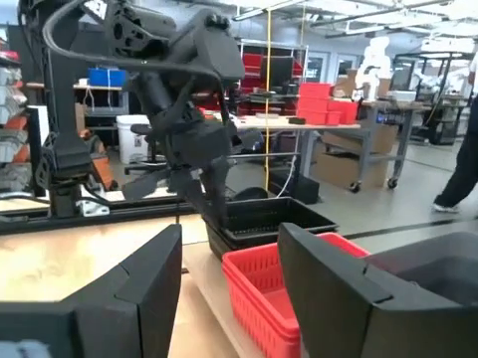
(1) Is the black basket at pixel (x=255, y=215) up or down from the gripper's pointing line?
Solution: Down
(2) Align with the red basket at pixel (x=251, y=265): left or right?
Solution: Right
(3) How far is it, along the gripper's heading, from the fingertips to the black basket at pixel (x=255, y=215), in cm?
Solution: About 37.2 cm
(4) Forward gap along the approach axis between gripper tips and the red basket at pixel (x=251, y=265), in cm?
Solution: About 20.8 cm
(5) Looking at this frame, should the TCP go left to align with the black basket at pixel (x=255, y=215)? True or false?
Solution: False
